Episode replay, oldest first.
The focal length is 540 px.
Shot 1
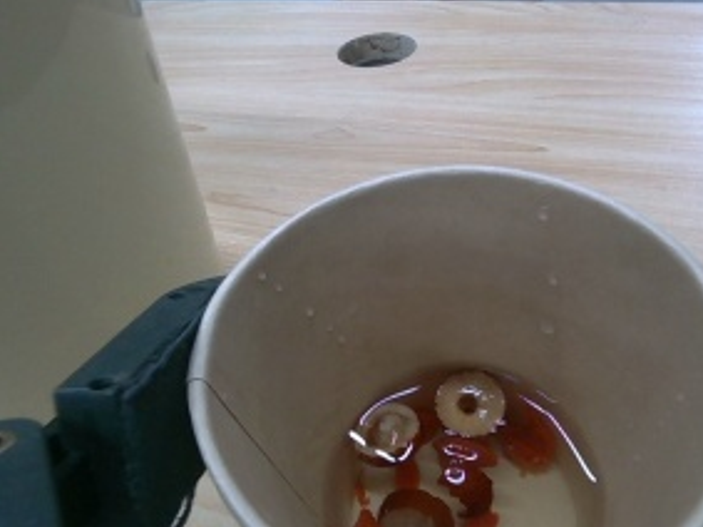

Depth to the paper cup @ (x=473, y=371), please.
5 inches

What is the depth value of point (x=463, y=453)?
5 inches

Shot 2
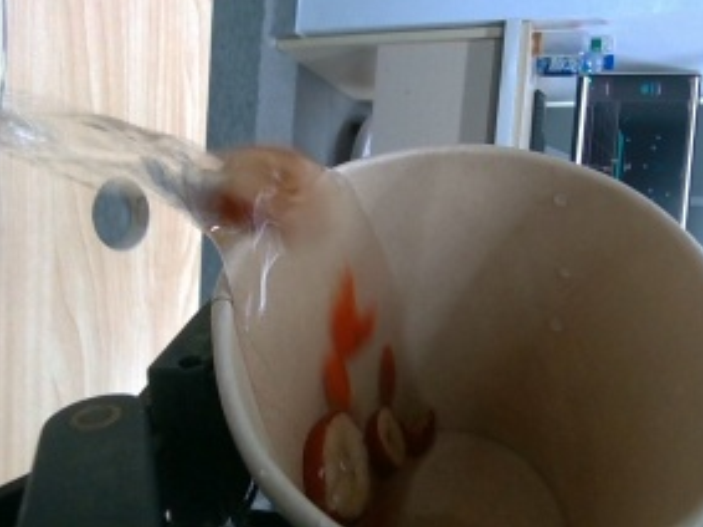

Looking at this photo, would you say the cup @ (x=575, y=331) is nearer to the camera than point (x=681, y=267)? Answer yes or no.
no

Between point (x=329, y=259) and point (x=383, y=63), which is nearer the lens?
point (x=329, y=259)

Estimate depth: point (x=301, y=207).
4 inches

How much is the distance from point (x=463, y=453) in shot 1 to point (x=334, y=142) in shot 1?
7 inches

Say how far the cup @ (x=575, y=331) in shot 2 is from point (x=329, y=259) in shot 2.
2 inches

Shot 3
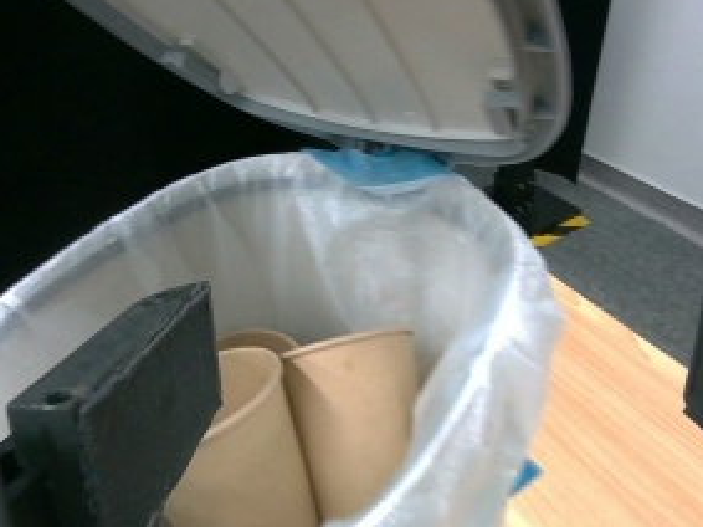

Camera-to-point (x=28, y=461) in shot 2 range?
13 inches

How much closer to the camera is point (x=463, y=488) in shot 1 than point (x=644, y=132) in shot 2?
59 inches

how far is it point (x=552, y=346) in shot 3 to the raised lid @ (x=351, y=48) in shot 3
5 inches

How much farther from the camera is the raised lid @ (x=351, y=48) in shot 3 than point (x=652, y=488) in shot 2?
5 inches

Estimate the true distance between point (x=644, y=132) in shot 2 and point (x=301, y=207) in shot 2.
72 inches

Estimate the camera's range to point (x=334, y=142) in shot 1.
11 inches

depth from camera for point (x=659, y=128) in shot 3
57 inches

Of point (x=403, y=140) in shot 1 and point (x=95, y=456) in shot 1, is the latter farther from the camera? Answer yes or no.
no

